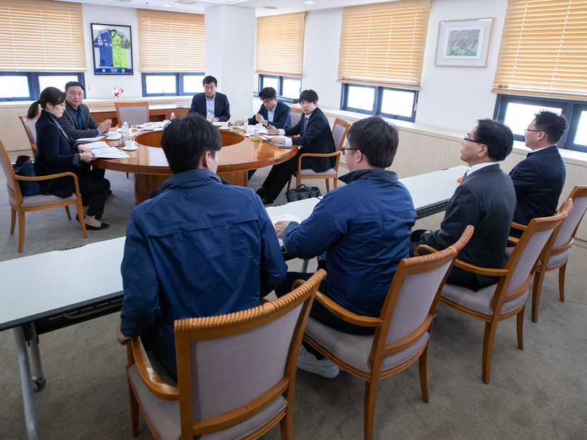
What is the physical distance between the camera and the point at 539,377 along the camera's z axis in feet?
7.11

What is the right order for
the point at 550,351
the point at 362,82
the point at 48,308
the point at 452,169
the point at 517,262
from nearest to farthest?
the point at 48,308 < the point at 517,262 < the point at 550,351 < the point at 452,169 < the point at 362,82

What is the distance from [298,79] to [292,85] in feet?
0.97

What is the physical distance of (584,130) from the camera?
4.12 metres

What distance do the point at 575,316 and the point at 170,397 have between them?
2.80 metres

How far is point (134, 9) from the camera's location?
7.23 m

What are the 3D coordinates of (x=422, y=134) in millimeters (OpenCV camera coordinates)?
(1630, -1072, 5064)

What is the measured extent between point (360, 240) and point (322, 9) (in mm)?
6090

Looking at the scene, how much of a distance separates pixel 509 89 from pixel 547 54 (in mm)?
478

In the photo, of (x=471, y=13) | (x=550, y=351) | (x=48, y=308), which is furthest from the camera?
(x=471, y=13)

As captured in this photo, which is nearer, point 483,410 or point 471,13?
point 483,410

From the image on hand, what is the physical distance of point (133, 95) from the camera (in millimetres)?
7709

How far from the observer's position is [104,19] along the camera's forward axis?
699 centimetres

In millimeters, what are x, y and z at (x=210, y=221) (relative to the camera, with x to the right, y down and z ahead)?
(-255, 6, 1257)

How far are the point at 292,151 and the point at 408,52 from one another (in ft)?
8.64

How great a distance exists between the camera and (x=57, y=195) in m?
3.38

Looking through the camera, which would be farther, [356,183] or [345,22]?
[345,22]

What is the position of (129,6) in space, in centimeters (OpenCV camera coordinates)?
(-279, -363, 700)

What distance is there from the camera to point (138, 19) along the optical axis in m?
7.32

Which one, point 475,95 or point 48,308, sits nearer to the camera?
point 48,308

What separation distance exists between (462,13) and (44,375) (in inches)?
209

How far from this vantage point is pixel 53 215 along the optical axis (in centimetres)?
416

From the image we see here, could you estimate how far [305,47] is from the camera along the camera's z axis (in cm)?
709
